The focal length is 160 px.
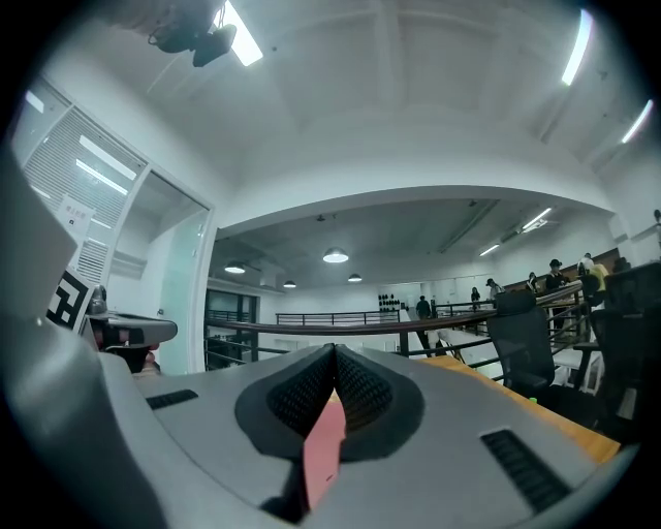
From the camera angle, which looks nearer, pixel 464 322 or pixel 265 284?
pixel 464 322

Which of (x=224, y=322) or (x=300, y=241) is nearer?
(x=224, y=322)

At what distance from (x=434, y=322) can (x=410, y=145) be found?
6.285 feet

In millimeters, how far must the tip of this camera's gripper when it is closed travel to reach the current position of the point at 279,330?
1373

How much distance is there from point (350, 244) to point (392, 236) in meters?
1.346

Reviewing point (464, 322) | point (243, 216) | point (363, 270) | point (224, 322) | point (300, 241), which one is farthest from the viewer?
point (363, 270)

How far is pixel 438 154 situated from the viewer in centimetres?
133.8

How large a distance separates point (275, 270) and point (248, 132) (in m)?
4.269

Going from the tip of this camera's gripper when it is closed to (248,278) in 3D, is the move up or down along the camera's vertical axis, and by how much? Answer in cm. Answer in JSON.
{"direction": "down", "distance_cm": 33.2}

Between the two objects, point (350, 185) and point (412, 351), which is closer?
point (412, 351)

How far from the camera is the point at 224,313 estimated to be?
5112 millimetres

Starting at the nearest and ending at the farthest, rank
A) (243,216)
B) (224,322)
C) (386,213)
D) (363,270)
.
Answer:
1. (224,322)
2. (243,216)
3. (386,213)
4. (363,270)

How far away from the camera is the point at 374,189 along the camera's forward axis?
1.399 metres

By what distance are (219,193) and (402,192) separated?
2367mm

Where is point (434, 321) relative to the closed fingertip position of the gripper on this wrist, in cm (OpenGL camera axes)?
(76.1, -36.2, -92.9)

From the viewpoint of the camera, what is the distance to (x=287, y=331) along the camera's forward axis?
49.78 inches

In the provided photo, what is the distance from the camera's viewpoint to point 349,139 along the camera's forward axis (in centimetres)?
170.4

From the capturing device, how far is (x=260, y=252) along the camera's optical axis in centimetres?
527.5

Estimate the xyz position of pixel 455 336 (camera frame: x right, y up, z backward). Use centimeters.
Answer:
(376.5, -215.3, -390.8)

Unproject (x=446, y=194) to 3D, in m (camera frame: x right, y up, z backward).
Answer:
(1.161, 0.756, -1.335)

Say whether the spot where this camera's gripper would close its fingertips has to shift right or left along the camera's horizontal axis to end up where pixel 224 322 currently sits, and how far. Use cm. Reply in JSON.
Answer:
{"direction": "left", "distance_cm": 122.4}

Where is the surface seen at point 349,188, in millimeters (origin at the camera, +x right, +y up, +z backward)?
(147, 796, -1474)

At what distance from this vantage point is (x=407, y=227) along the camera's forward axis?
4131 millimetres

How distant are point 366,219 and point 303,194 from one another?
2.540 m

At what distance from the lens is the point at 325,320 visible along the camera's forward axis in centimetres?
662.2

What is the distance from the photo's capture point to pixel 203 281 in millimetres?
1532

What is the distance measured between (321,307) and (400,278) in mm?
3482
